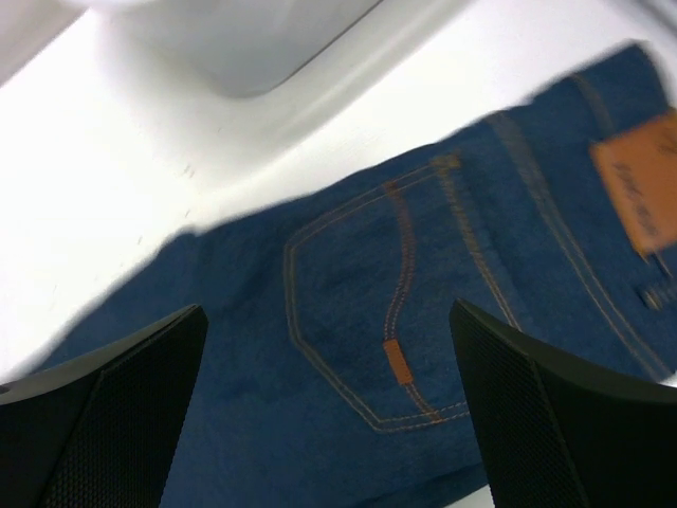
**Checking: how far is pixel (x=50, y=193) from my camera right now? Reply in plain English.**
In camera coordinates, pixel (x=50, y=193) has a depth of 0.410 m.

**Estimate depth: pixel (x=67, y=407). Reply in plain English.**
The range from the camera to pixel (x=67, y=407) is 0.076 m.

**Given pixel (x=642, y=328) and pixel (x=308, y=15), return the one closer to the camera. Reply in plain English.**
Between pixel (x=642, y=328) and pixel (x=308, y=15), the one that comes first in depth is pixel (x=642, y=328).

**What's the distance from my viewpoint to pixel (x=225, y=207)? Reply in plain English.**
Seen from the camera, pixel (x=225, y=207) lies at a depth of 0.349 m.

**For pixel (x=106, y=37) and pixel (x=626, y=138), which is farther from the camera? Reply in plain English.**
Of the two, pixel (x=106, y=37) and pixel (x=626, y=138), the farther is pixel (x=106, y=37).

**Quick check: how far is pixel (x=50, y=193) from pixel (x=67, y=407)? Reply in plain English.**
The actual distance between pixel (x=50, y=193) and pixel (x=67, y=407) is close to 0.420 m.

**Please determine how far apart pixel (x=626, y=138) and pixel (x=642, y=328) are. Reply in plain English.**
distance from pixel (x=626, y=138) to pixel (x=642, y=328) is roughly 0.115 m

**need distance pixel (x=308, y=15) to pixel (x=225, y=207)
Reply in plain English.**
The real-world distance between pixel (x=308, y=15) and pixel (x=225, y=207) is approximately 0.159 m.

